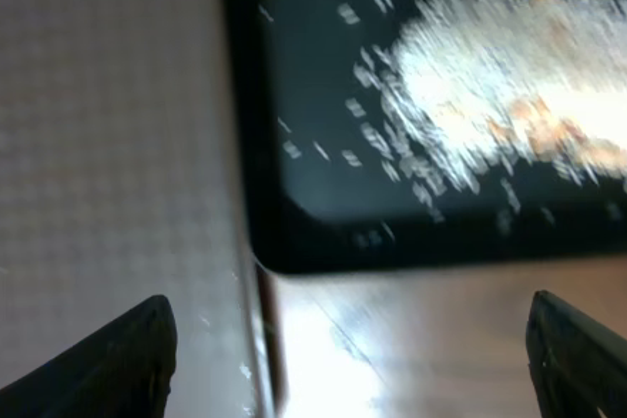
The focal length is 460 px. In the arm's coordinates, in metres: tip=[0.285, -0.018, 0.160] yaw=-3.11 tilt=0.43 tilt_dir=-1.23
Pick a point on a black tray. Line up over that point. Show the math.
Black tray: at (338, 218)
Going straight down, the gripper lands at: (384, 220)
Error right in the picture ≈ -0.027 m
Error up in the picture ≈ 0.001 m
Picture right, in the arm's axes = (cos(yaw), sin(yaw)) = (cos(-3.11), sin(-3.11)) = (-1.000, -0.032)
Picture up, in the arm's axes = (-sin(yaw), cos(yaw)) = (0.032, -1.000)
Move = error right × picture right + error up × picture up = -0.027 × (-1.000, -0.032) + 0.001 × (0.032, -1.000) = (0.027, 0.000) m
New position = tip + move = (0.285, -0.018) + (0.027, 0.000) = (0.312, -0.018) m
Length of the move = √(0.027² + 0.000²) = 0.027 m
Lined up already (within 0.02 m)? 0.027 ≥ 0.02, so no
